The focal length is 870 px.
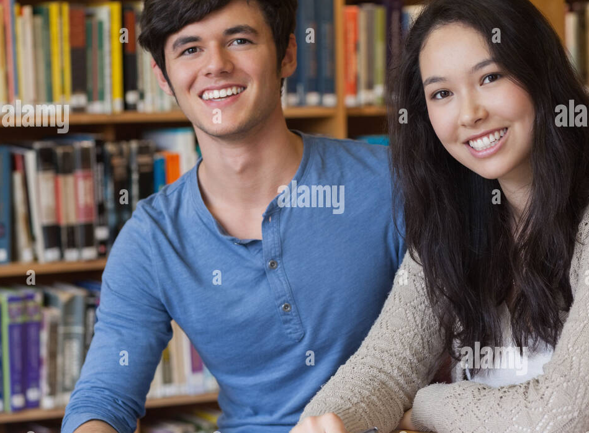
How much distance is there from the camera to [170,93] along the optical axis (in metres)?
1.70

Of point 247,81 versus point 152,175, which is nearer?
point 247,81

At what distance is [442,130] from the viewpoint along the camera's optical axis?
1.33 meters

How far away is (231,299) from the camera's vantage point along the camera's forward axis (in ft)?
4.97

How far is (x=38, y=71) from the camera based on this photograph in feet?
7.86

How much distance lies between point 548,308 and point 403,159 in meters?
0.36

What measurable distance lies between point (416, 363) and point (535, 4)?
3.71 ft

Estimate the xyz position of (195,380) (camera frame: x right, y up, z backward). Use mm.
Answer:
(-295, -487, -2581)

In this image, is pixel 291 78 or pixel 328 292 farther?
pixel 291 78

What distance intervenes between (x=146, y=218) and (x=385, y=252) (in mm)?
436

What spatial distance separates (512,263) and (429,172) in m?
0.22

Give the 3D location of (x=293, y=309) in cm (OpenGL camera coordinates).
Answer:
(0, -16, -149)

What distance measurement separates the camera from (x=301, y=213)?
5.09 ft

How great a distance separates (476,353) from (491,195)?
0.26 meters

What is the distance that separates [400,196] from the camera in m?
1.48

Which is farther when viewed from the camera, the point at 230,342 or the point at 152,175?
the point at 152,175

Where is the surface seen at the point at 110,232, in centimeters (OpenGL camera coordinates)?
(-52, -5, -247)

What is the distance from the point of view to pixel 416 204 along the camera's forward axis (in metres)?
1.42

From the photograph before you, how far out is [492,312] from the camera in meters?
1.33

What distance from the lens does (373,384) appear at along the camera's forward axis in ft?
4.09

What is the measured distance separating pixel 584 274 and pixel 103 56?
1689mm
